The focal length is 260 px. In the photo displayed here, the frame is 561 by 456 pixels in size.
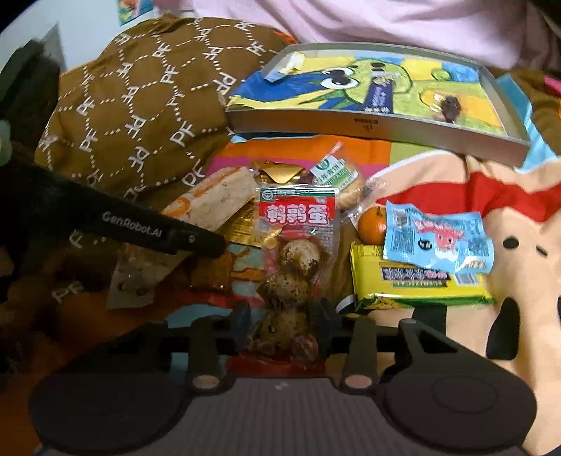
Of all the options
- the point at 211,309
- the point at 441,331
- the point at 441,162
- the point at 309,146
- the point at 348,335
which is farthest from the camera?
the point at 309,146

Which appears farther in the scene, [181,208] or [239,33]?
[239,33]

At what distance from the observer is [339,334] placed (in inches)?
3.56

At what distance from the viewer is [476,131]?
0.180 metres

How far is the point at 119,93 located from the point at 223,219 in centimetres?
32.5

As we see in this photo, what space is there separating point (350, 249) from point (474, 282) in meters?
0.099

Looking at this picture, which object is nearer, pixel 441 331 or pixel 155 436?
pixel 155 436

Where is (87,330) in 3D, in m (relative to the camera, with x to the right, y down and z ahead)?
(-0.138, 0.061, 0.138)

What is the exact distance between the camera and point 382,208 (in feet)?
0.647

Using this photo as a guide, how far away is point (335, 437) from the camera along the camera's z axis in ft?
0.124

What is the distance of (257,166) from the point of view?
0.792ft

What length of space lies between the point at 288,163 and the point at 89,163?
271mm

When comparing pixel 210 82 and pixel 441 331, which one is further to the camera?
pixel 210 82

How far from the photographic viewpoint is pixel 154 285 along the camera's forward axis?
17.5 centimetres

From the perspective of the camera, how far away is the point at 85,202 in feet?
0.288

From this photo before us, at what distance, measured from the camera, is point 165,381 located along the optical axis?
52 mm

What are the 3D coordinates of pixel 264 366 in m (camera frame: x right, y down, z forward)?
(-0.009, 0.062, 0.122)

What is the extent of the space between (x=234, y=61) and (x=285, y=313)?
0.354m

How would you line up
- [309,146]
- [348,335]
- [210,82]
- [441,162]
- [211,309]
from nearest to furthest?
[348,335] → [211,309] → [441,162] → [309,146] → [210,82]

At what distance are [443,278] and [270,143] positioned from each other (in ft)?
0.749

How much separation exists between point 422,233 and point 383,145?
120 millimetres

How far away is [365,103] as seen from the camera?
0.265 meters

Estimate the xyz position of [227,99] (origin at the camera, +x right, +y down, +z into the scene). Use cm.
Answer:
(-7.3, -19.2, 30.2)
